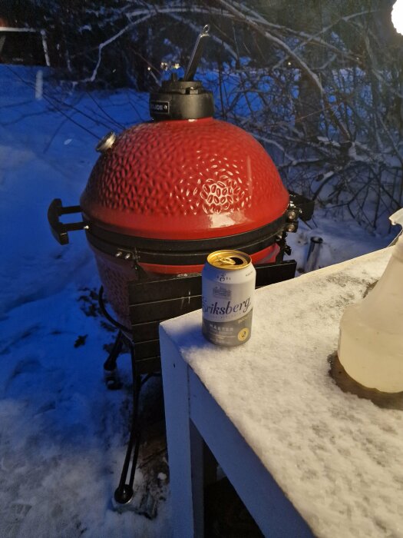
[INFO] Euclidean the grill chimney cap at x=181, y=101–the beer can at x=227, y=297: 51.8 centimeters
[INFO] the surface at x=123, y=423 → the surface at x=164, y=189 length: 80.5 centimeters
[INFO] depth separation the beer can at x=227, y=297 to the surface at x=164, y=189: 23.9 centimeters
